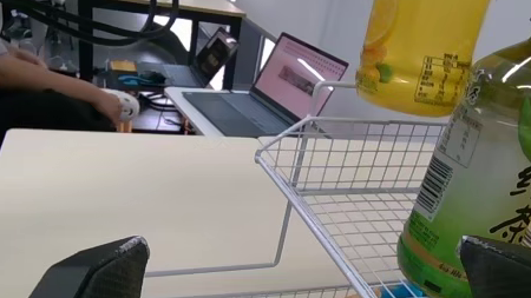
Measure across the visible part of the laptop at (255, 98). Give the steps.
True size ≈ 36.1 cm
Edges: (214, 124), (329, 54)
Size in pixels = √((329 − 214)² + (124 − 54)²) = 135 px
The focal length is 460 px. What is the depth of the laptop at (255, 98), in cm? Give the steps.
Distance = focal length × true size ÷ size in pixels = 460 × 36.1 ÷ 135 = 123.0 cm
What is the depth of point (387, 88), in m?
0.237
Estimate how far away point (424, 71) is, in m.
0.228
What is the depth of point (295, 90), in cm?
129.4
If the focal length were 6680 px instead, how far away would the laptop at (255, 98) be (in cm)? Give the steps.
Distance = focal length × true size ÷ size in pixels = 6680 × 36.1 ÷ 135 = 1786.3 cm
